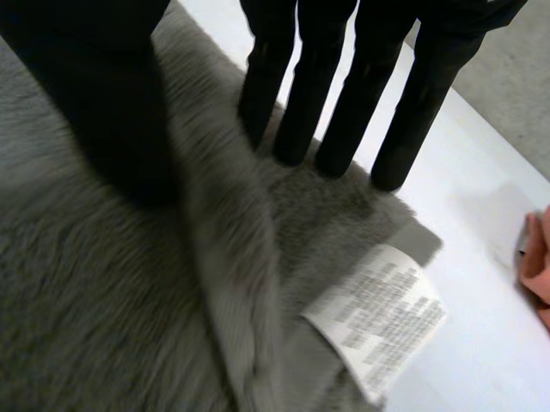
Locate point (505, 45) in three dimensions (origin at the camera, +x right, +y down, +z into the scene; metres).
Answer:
(0.366, -0.248, 0.524)

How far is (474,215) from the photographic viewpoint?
295 millimetres

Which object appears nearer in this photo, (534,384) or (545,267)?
(534,384)

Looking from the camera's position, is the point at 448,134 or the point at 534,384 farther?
the point at 448,134

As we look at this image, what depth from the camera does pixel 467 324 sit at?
20.2 centimetres

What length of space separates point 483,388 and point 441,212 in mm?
125

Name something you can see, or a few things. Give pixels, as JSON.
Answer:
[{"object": "white label", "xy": [379, 313]}]

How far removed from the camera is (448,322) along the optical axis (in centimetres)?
19.4

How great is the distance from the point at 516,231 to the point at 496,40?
365 millimetres

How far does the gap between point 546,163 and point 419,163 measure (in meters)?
0.404

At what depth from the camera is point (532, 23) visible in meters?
0.505

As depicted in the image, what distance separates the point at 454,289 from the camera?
21.4 cm

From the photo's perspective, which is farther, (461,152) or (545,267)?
(461,152)

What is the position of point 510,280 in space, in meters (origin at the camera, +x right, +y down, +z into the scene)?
(0.184, 0.059, 0.258)

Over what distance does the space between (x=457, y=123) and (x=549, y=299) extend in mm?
297

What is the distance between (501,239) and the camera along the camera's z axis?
292 mm

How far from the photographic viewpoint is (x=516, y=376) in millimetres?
200

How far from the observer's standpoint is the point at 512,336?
0.217 m
